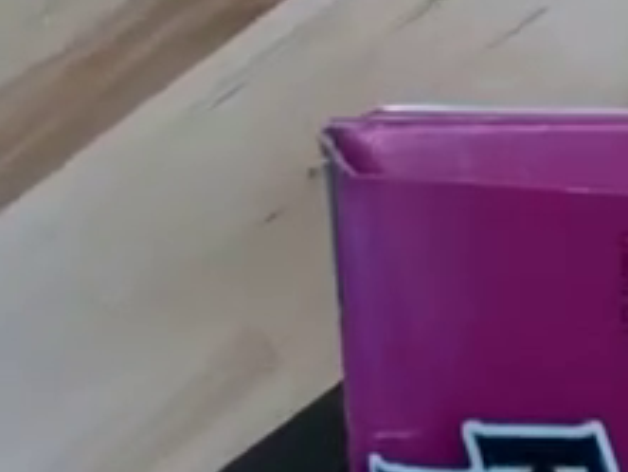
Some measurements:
Estimate the camera's range to the surface at (x=4, y=177).
Somewhere near 0.193 m.
What's the distance to the surface at (x=203, y=331) from the camera position?
Around 0.195 m.
Tell me the distance between the camera and the surface at (x=203, y=274).
Maybe 0.194 m.
